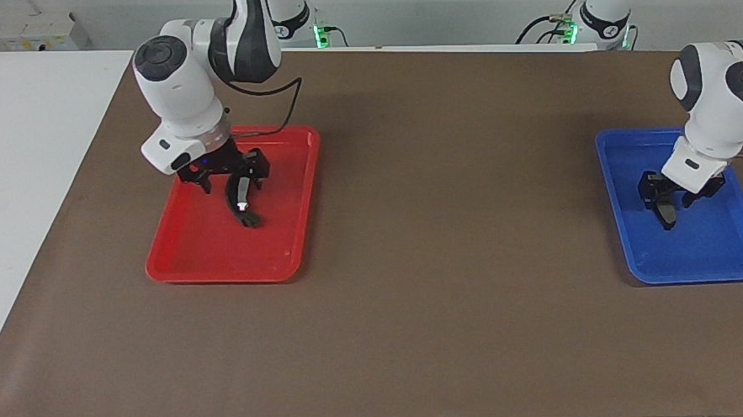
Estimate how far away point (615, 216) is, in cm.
97.1
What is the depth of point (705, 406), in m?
0.797
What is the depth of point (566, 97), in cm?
116.6
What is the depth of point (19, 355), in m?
0.823
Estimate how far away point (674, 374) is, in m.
0.825
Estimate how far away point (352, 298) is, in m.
0.888
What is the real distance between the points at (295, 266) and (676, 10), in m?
1.732
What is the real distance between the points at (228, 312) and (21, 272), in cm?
37.8
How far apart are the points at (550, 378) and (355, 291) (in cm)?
35.4
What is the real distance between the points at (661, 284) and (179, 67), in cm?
83.8
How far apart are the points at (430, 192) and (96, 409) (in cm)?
63.1
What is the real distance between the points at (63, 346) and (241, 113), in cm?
51.9
